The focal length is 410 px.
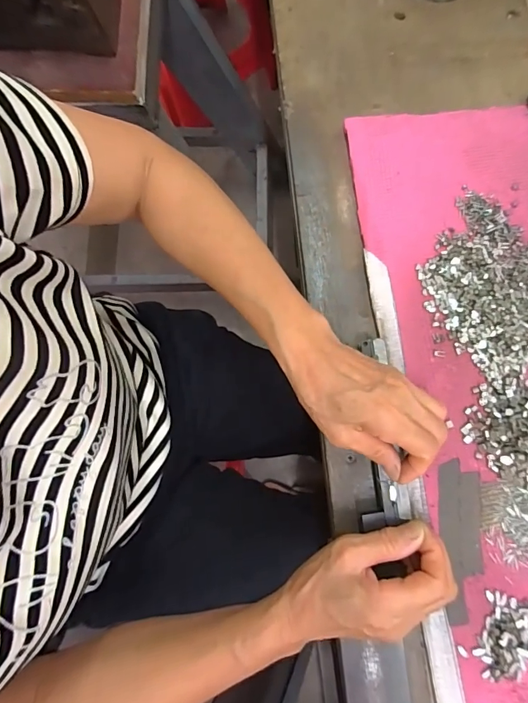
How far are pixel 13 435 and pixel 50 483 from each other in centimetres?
4.6

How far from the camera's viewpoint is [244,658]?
308mm

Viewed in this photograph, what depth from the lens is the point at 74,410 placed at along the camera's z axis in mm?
280

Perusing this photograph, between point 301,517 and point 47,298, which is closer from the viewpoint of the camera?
point 47,298

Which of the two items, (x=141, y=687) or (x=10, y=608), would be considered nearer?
(x=10, y=608)

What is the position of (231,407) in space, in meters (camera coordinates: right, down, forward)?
(-0.041, 0.078, 0.613)

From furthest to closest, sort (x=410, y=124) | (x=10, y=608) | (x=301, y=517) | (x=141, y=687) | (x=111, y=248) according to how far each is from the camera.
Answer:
1. (x=111, y=248)
2. (x=301, y=517)
3. (x=410, y=124)
4. (x=141, y=687)
5. (x=10, y=608)

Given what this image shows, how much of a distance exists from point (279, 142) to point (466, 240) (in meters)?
0.949

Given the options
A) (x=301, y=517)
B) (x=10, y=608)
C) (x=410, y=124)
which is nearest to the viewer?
(x=10, y=608)

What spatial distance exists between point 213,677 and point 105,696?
0.075 m

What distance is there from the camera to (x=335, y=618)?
28.6cm

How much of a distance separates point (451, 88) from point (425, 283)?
22.2cm

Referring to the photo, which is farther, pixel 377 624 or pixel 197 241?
pixel 197 241

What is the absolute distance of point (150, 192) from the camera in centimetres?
31.3

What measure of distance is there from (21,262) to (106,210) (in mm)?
90

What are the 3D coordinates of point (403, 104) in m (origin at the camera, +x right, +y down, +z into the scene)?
(0.147, -0.261, 0.399)

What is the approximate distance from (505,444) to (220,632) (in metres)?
0.266

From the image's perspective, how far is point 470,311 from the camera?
1.132 feet

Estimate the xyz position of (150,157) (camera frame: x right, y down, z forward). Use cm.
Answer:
(-8.4, -14.9, 32.1)

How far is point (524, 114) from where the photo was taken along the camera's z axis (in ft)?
1.220

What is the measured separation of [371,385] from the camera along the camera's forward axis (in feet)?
0.926

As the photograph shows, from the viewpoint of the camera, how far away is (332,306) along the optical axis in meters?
0.378

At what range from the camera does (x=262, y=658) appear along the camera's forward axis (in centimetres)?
30.8
